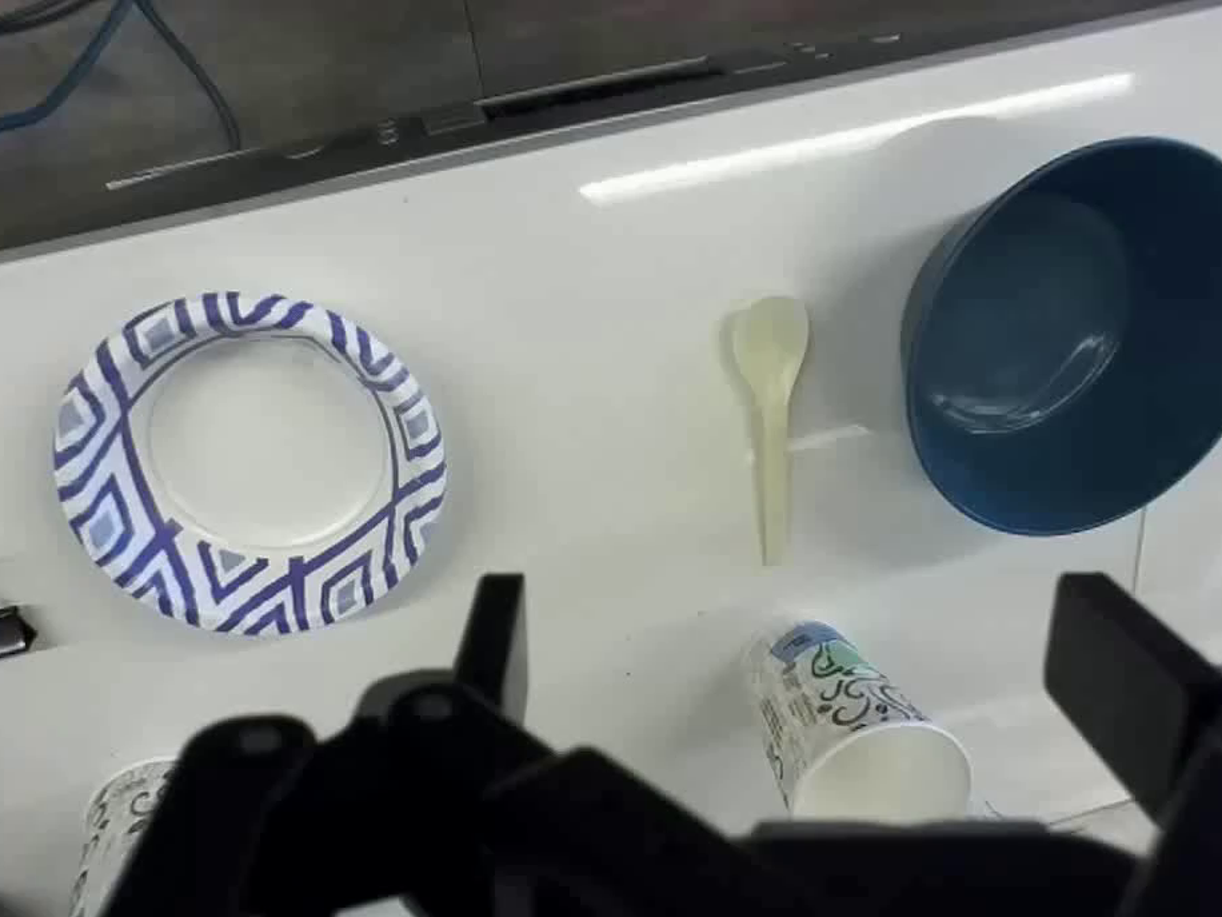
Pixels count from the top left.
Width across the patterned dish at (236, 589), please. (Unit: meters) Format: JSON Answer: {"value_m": 0.150}
